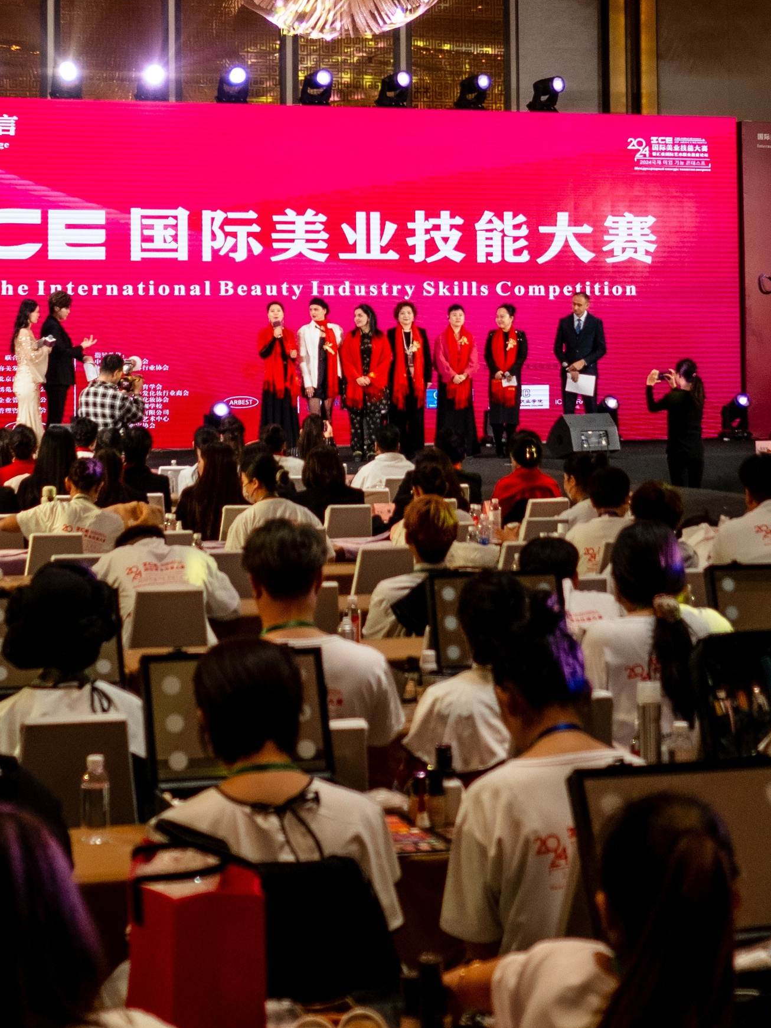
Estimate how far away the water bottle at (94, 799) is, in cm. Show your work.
Edges: (95, 753), (94, 845)
Physical size ≈ 18.6 cm
Apparent size = sqrt((95 - 94)^2 + (845 - 753)^2) = 92 px
Focal length ≈ 1980 px
Depth = focal length * physical size / apparent size = 1980 * 18.6 / 92 = 400.3 cm
